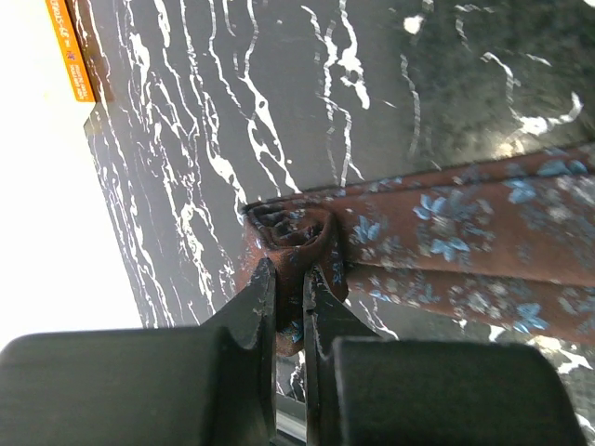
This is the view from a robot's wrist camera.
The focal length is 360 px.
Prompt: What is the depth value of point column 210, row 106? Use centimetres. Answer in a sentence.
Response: Point column 210, row 106 lies at roughly 24.7 centimetres from the camera.

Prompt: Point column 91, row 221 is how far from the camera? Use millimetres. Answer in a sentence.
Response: The range from the camera to point column 91, row 221 is 528 millimetres.

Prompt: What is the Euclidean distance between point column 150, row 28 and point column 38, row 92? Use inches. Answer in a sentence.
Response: The direct distance between point column 150, row 28 and point column 38, row 92 works out to 13.0 inches.

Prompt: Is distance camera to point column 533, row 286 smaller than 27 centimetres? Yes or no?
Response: yes

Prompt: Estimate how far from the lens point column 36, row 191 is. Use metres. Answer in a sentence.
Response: Looking through the camera, point column 36, row 191 is about 0.491 metres away.

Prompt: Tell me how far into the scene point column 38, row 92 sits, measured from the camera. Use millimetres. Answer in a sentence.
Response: From where the picture was taken, point column 38, row 92 is about 501 millimetres away.

